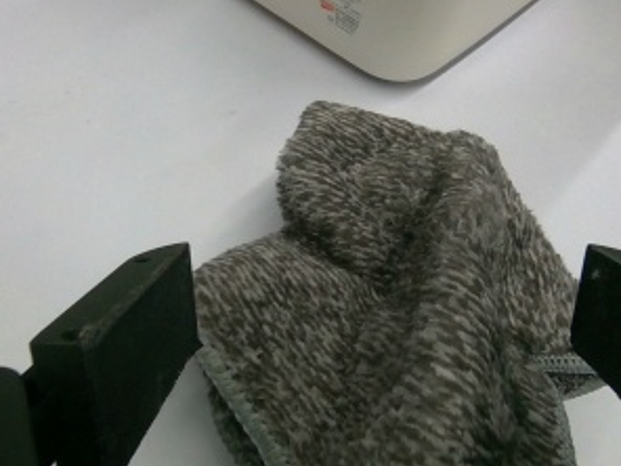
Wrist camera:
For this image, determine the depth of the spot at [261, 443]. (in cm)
About 11.9 cm from the camera.
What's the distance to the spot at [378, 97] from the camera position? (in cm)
Approximately 25.3 cm.
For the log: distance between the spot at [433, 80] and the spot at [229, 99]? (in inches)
Straight line: 4.6 in.
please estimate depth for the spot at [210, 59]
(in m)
Approximately 0.267 m.
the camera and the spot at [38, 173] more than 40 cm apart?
no
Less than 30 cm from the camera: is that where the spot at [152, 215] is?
yes
